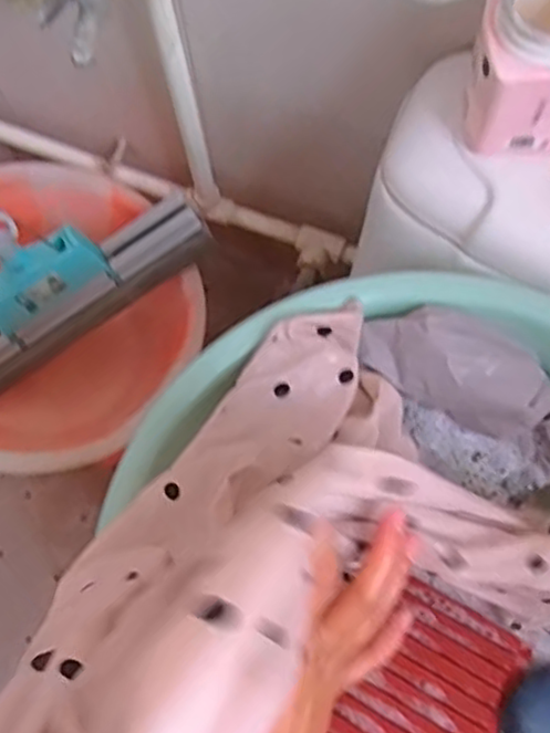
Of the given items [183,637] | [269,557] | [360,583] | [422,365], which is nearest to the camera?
[183,637]

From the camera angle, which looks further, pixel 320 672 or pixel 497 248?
pixel 497 248

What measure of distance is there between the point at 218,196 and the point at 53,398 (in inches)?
13.82

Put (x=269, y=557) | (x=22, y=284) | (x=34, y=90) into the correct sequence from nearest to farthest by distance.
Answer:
(x=269, y=557) → (x=22, y=284) → (x=34, y=90)

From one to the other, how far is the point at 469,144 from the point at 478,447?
241 millimetres

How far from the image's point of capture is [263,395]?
54.9 centimetres

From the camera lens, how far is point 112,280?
2.854 ft

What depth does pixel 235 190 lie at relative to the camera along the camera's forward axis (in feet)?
3.426

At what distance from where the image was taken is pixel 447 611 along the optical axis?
0.565m

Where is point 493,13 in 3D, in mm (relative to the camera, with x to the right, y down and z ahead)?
(147, -237, 517)

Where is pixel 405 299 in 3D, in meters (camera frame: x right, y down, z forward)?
(0.101, -0.052, 0.584)

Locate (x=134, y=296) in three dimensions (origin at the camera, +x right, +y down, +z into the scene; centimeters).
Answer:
(-16.7, -8.2, 89.4)

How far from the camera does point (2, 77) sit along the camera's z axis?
3.383 ft

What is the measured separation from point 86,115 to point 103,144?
0.046 metres

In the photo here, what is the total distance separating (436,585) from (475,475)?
0.095 meters

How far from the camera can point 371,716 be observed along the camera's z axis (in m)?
0.507

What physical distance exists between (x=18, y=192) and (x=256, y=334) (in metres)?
0.471

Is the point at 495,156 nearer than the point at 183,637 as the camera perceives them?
No

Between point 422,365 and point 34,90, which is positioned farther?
point 34,90

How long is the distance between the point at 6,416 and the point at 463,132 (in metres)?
0.705

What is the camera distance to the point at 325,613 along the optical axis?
0.381 metres

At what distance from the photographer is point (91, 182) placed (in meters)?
0.915

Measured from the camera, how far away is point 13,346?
0.877m
